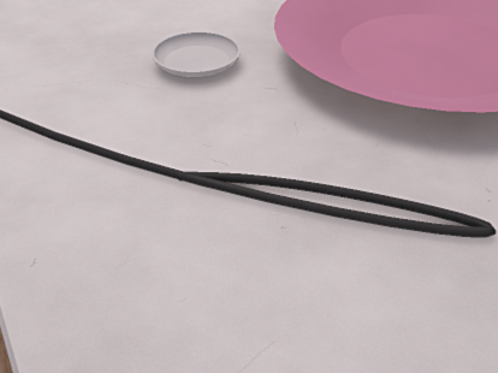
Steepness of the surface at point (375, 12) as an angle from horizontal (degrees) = 20°
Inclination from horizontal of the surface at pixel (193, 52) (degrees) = 0°
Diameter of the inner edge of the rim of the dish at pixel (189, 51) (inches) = 2.1 inches
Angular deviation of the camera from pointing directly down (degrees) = 52°
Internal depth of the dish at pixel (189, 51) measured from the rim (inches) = 0.3 inches
